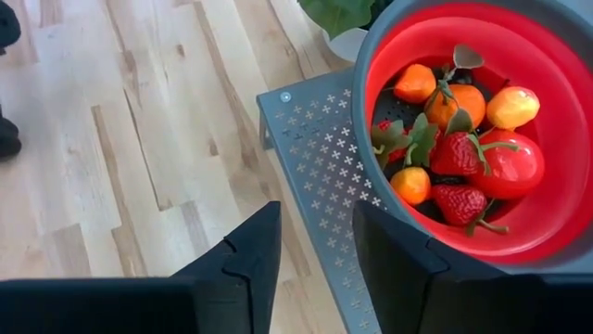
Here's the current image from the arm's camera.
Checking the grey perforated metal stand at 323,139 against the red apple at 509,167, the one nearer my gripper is the grey perforated metal stand.
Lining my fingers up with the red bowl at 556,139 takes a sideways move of 19.1 centimeters right.
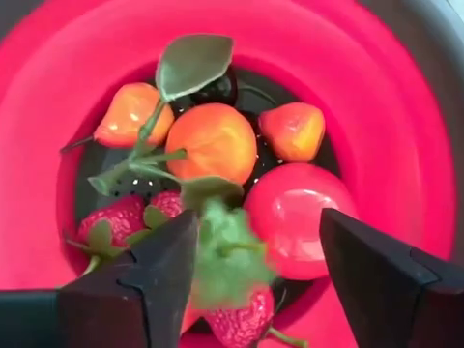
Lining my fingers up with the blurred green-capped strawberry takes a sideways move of 1.0 centimeters left.
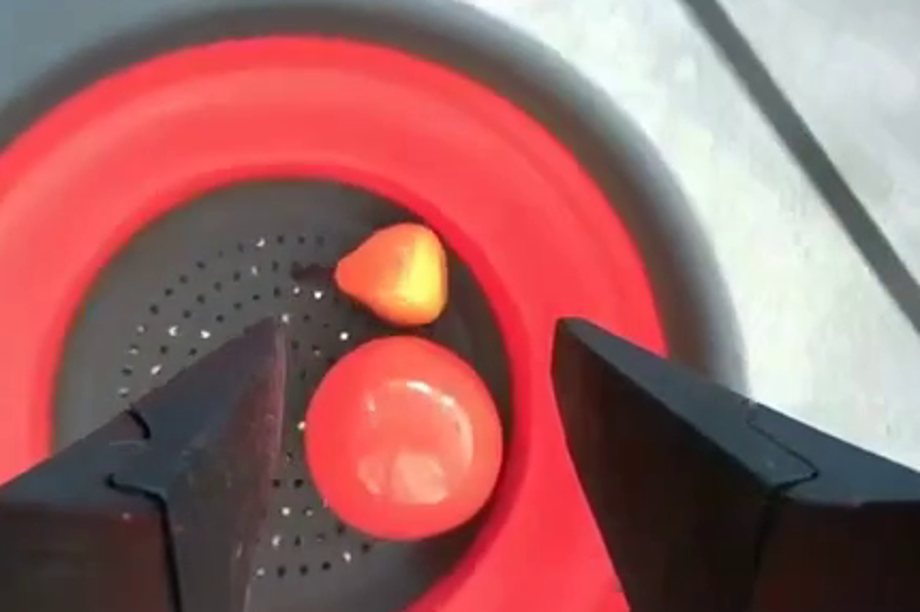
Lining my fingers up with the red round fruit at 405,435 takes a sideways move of 0.1 centimeters left.
